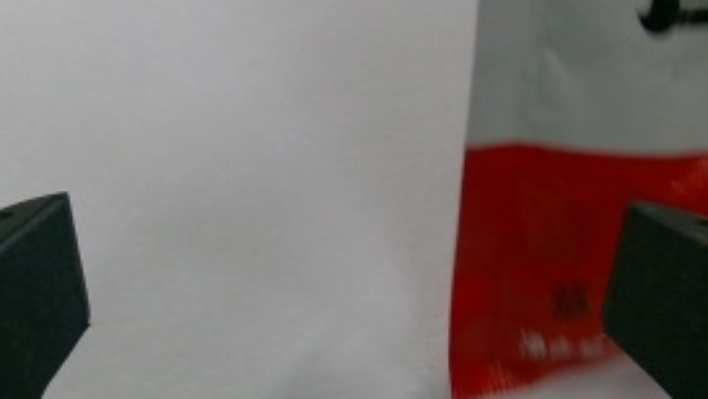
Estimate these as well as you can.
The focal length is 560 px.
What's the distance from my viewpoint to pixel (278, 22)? 241 mm
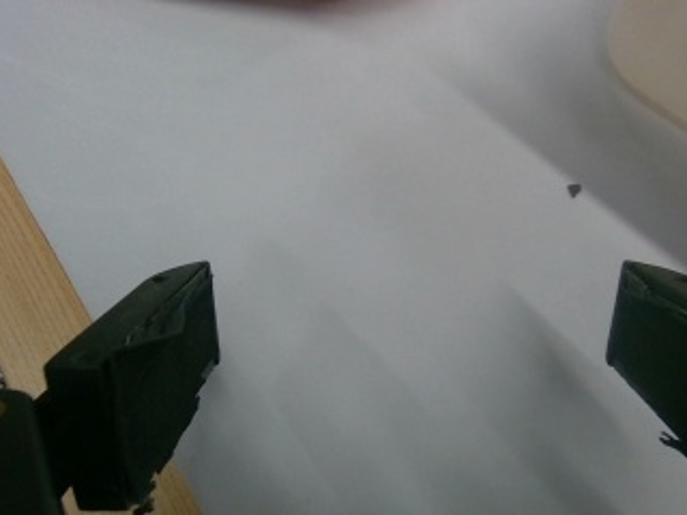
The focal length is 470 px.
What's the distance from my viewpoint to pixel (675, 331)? 71 mm
